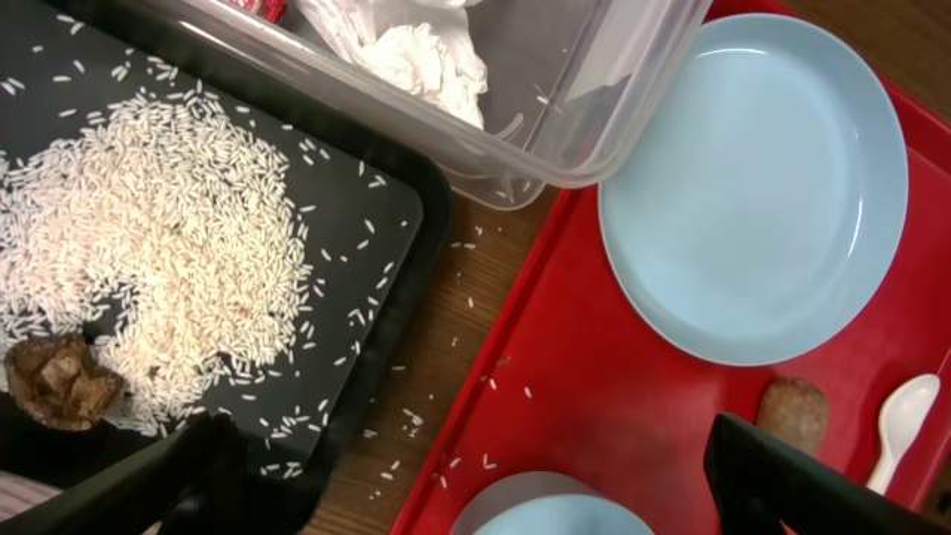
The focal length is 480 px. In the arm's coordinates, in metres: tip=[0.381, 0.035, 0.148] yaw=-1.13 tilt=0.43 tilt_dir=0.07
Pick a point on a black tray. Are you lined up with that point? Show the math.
Black tray: pixel (424, 266)
Where the gripper would land: (423, 317)
Offset right in the image: about -0.001 m
Offset up in the image: about 0.027 m
Image right, in the arm's axes = (cos(yaw), sin(yaw)) = (cos(-1.13), sin(-1.13)) = (0.427, -0.904)
Image up, in the arm's axes = (-sin(yaw), cos(yaw)) = (0.904, 0.427)
Move = offset right * image right + offset up * image up = -0.001 * (0.427, -0.904) + 0.027 * (0.904, 0.427) = (0.024, 0.012) m
Goal = tip + move = (0.381, 0.035) + (0.024, 0.012) = (0.405, 0.047) m
Distance to move = sqrt(0.024^2 + 0.012^2) = 0.027 m
Lined up (within 0.02 m)? 0.027 >= 0.02, so no
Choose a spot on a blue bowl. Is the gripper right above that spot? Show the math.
Blue bowl: pixel (552, 508)
Where the gripper would land: (423, 317)
Offset right in the image: about 0.057 m
Offset up in the image: about -0.085 m
Image right, in the arm's axes = (cos(yaw), sin(yaw)) = (cos(-1.13), sin(-1.13)) = (0.427, -0.904)
Image up, in the arm's axes = (-sin(yaw), cos(yaw)) = (0.904, 0.427)
Move = offset right * image right + offset up * image up = 0.057 * (0.427, -0.904) + (-0.085) * (0.904, 0.427) = (-0.053, -0.088) m
Goal = tip + move = (0.381, 0.035) + (-0.053, -0.088) = (0.328, -0.053) m
Distance to move = sqrt((-0.053)^2 + (-0.088)^2) = 0.103 m
Lined up (within 0.02 m)? 0.103 >= 0.02, so no
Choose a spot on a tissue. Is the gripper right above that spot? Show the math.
Tissue: pixel (407, 54)
Where the gripper would land: (423, 317)
Offset right in the image: about -0.009 m
Offset up in the image: about 0.124 m
Image right, in the arm's axes = (cos(yaw), sin(yaw)) = (cos(-1.13), sin(-1.13)) = (0.427, -0.904)
Image up, in the arm's axes = (-sin(yaw), cos(yaw)) = (0.904, 0.427)
Move = offset right * image right + offset up * image up = -0.009 * (0.427, -0.904) + 0.124 * (0.904, 0.427) = (0.108, 0.061) m
Goal = tip + move = (0.381, 0.035) + (0.108, 0.061) = (0.489, 0.096) m
Distance to move = sqrt(0.108^2 + 0.061^2) = 0.124 m
Lined up (within 0.02 m)? 0.124 >= 0.02, so no
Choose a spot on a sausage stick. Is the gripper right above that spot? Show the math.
Sausage stick: pixel (795, 407)
Where the gripper would land: (423, 317)
Offset right in the image: about 0.206 m
Offset up in the image: about -0.052 m
Image right, in the arm's axes = (cos(yaw), sin(yaw)) = (cos(-1.13), sin(-1.13)) = (0.427, -0.904)
Image up, in the arm's axes = (-sin(yaw), cos(yaw)) = (0.904, 0.427)
Move = offset right * image right + offset up * image up = 0.206 * (0.427, -0.904) + (-0.052) * (0.904, 0.427) = (0.041, -0.208) m
Goal = tip + move = (0.381, 0.035) + (0.041, -0.208) = (0.422, -0.173) m
Distance to move = sqrt(0.041^2 + (-0.208)^2) = 0.212 m
Lined up (within 0.02 m)? 0.212 >= 0.02, so no
